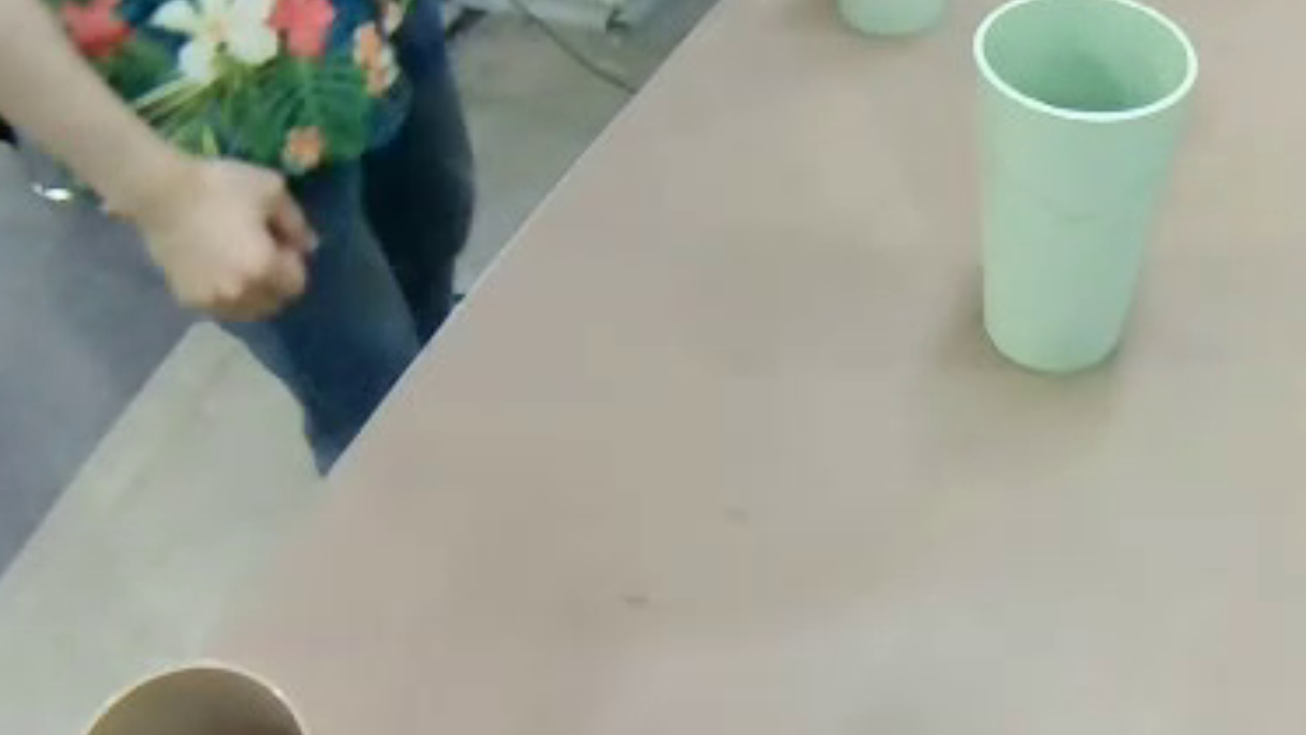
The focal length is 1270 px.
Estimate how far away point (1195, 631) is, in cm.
50.5
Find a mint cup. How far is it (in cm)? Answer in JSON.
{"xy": [1083, 68], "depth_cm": 52.9}
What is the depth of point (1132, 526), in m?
0.538
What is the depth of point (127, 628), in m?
1.547
